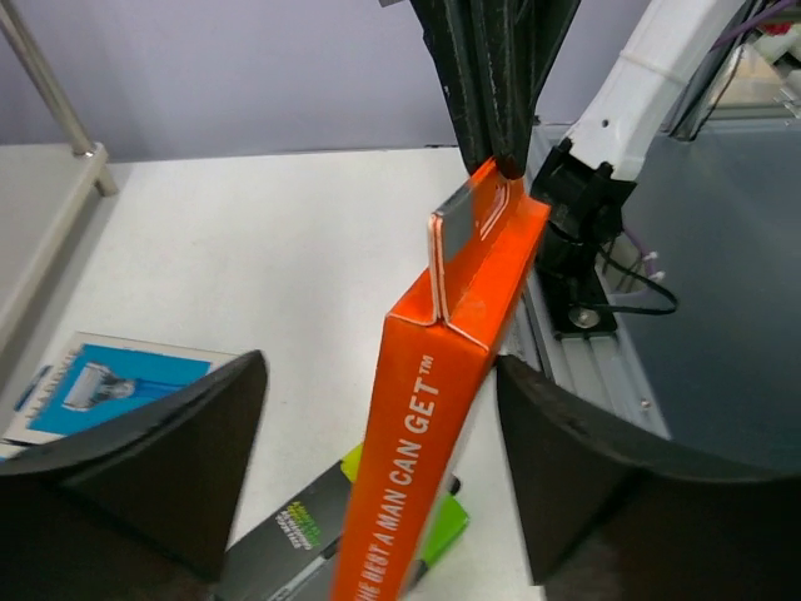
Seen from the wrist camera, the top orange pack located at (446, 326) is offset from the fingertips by 1.6 cm to the right.
